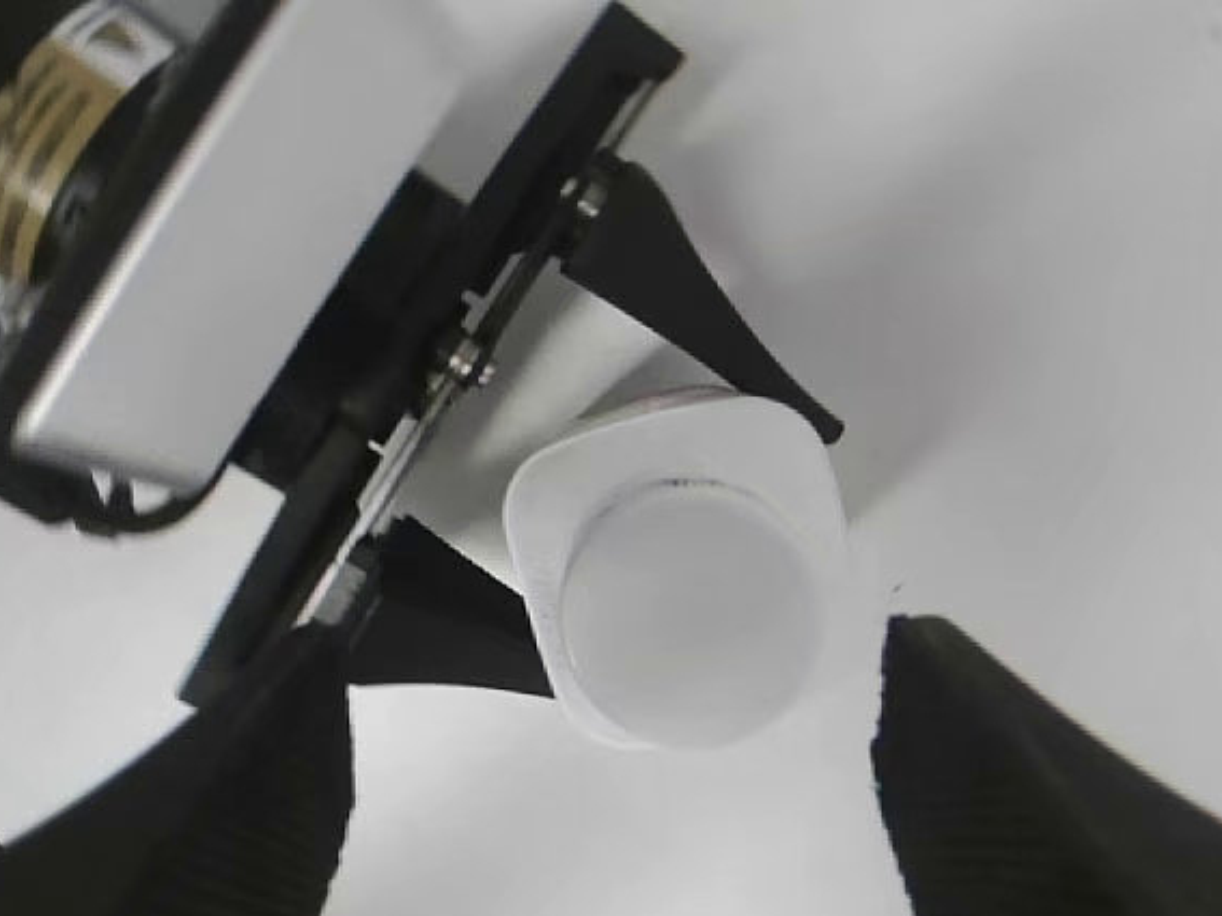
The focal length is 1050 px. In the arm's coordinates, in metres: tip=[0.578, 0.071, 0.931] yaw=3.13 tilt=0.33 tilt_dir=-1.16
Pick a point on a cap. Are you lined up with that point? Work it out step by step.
Cap: pixel (688, 611)
Spot straight below the gripper: (645, 625)
Offset right in the picture ~ 0.006 m
Offset up in the picture ~ 0.002 m
Picture right, in the arm's axes = (cos(yaw), sin(yaw)) = (cos(3.13), sin(3.13)) = (-1.000, 0.012)
Picture up, in the arm's axes = (-sin(yaw), cos(yaw)) = (-0.012, -1.000)
Move = offset right * picture right + offset up * picture up = 0.006 * (-1.000, 0.012) + 0.002 * (-0.012, -1.000) = (-0.006, -0.002) m
New position = tip + move = (0.578, 0.071) + (-0.006, -0.002) = (0.572, 0.069) m
Distance to move = sqrt((-0.006)**2 + (-0.002)**2) = 0.006 m
Lined up (within 0.02 m)? 0.006 < 0.02, so yes
